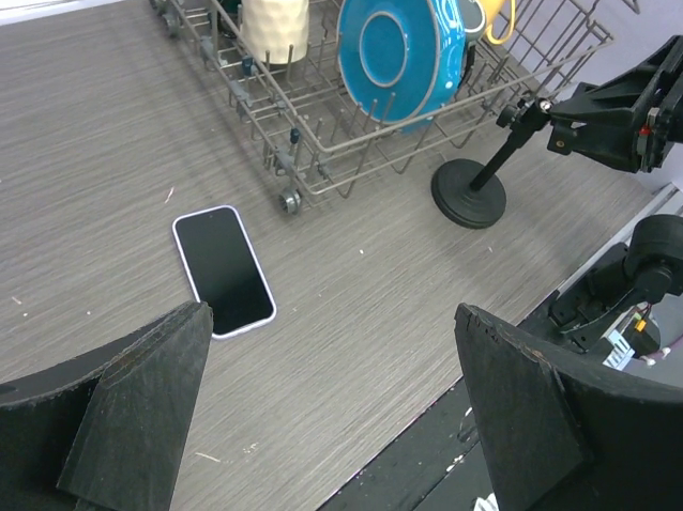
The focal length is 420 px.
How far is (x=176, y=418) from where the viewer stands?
0.378 ft

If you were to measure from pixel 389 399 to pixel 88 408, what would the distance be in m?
0.41

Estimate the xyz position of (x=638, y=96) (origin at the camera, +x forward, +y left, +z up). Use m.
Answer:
(0.381, -0.272, 0.146)

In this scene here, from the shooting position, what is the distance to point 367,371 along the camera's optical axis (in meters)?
0.46

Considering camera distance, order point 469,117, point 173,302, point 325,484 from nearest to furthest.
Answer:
point 325,484 < point 173,302 < point 469,117

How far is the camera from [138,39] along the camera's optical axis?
1.917 ft

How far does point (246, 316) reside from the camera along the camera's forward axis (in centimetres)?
44.5

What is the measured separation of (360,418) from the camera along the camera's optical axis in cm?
43.9

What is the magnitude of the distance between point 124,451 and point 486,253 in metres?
0.54

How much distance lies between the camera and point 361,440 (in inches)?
16.91

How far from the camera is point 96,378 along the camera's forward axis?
0.08 meters

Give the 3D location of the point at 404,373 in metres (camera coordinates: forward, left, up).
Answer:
(0.471, -0.070, -0.133)

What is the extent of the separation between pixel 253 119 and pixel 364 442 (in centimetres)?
37.2

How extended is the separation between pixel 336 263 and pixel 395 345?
4.69 inches

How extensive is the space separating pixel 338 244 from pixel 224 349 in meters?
0.18

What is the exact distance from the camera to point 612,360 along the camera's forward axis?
541mm

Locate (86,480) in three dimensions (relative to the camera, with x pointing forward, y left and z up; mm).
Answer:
(75, 46, -41)

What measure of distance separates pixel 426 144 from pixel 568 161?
25.9cm

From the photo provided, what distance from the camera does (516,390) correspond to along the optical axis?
0.10 m

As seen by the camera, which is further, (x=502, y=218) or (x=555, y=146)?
(x=502, y=218)

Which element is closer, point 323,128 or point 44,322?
point 44,322

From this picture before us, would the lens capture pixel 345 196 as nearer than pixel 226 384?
No

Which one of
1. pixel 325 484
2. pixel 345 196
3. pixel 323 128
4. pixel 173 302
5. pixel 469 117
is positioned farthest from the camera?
pixel 469 117
